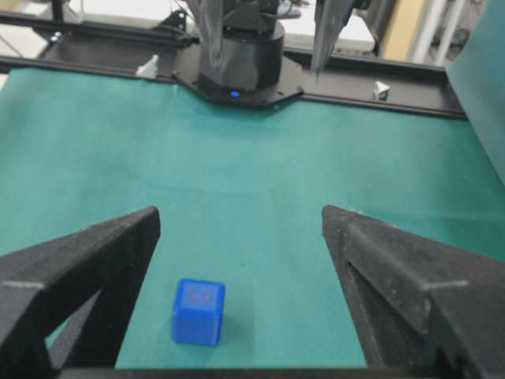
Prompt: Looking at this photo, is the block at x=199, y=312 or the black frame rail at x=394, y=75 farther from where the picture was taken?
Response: The black frame rail

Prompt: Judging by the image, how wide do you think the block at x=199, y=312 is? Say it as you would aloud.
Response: Four centimetres

